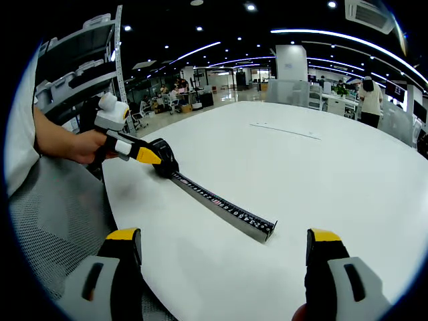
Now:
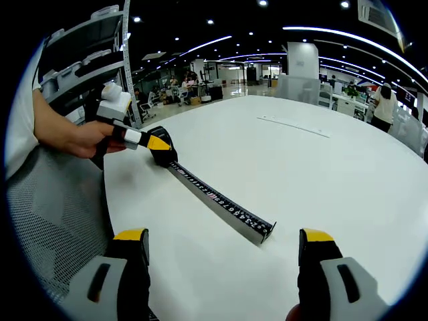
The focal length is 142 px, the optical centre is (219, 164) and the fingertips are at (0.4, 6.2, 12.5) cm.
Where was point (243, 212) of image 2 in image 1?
[247, 214]
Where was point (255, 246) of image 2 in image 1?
[259, 244]
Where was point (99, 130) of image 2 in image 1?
[94, 140]
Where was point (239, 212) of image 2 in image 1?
[243, 215]
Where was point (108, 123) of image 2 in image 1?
[103, 133]
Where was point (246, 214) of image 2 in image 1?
[249, 216]
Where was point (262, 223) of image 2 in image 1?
[264, 223]
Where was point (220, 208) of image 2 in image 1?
[225, 213]
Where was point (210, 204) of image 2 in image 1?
[216, 209]
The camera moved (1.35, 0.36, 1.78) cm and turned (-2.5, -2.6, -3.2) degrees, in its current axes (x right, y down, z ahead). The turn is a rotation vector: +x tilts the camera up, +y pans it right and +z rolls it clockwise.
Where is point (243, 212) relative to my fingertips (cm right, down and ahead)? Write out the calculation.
Same point in image 1: (247, 214)
Lens distortion: small
Corrected for the turn = (247, 214) rotated by (2.5, 2.6, 3.2) degrees = (251, 209)
Parallax in x = 251 − 243 = 8 px, too small to triangulate
Depth ≈ 17.8 cm
Right of the camera ≈ 3.2 cm
Down from the camera ≈ 6.3 cm
Offset = (right, down, depth) − fingertips = (3.2, 6.3, 17.8) − (0.4, 6.2, 12.5) = (2.8, 0.1, 5.3) cm
Between the fingers? no
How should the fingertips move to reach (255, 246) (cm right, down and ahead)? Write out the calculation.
Same point in image 1: (259, 244)
Lens distortion: too large to triangulate
Depth ≈ 15.1 cm
Right of the camera ≈ 4.4 cm
Down from the camera ≈ 10.1 cm
Offset = (right, down, depth) − fingertips = (4.4, 10.1, 15.1) − (0.4, 6.2, 12.5) = (4.0, 3.9, 2.6) cm
Between the fingers? no
